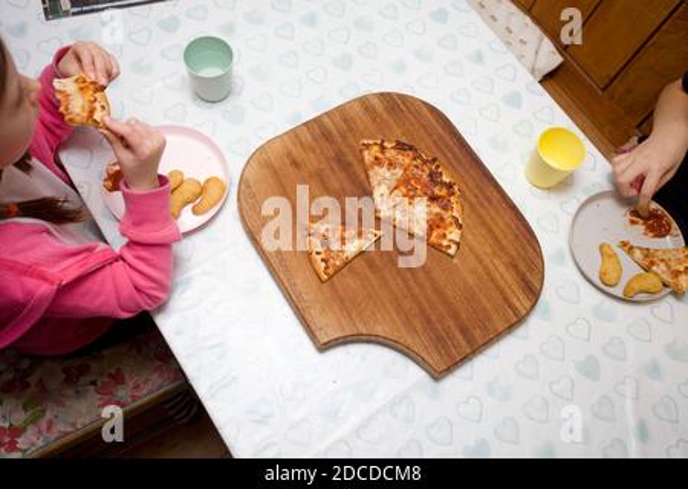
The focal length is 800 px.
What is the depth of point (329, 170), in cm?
111.1
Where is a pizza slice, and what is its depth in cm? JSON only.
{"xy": [415, 193], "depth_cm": 112.0}
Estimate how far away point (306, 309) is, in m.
1.037
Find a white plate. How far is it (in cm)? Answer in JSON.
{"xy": [191, 165], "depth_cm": 110.1}
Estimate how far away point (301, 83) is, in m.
1.187
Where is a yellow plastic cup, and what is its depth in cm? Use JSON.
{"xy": [555, 158], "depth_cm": 114.0}
